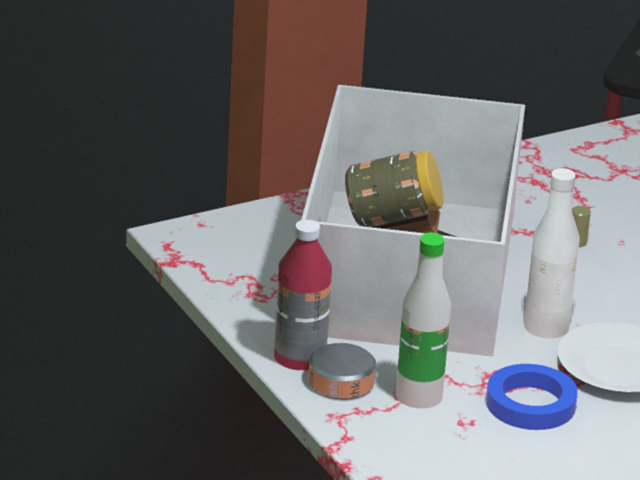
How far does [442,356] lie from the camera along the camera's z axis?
3.521 m

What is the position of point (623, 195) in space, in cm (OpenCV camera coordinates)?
(43.4, -6.4, 403.7)

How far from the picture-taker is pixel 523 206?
399.5 centimetres

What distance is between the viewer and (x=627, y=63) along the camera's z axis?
5462 millimetres

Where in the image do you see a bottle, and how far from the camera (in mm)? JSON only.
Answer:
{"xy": [424, 330], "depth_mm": 3488}

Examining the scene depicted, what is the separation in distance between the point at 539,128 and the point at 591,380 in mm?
2621

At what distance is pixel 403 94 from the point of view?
12.816 ft

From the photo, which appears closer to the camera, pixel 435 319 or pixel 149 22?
pixel 435 319

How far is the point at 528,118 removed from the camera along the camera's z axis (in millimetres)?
6219

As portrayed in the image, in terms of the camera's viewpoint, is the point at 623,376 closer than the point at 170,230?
Yes

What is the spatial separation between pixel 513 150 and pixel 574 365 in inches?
16.45

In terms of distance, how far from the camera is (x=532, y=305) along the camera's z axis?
3.690 meters

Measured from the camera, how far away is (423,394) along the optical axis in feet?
11.605

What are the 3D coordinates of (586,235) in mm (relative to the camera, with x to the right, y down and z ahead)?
(368, -6, 3901)

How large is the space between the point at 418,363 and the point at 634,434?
0.933 feet

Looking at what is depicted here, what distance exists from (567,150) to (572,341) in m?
0.540

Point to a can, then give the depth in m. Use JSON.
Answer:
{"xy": [342, 371], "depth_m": 3.548}

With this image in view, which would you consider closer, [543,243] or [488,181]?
[543,243]

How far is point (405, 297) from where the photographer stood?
3.498 meters
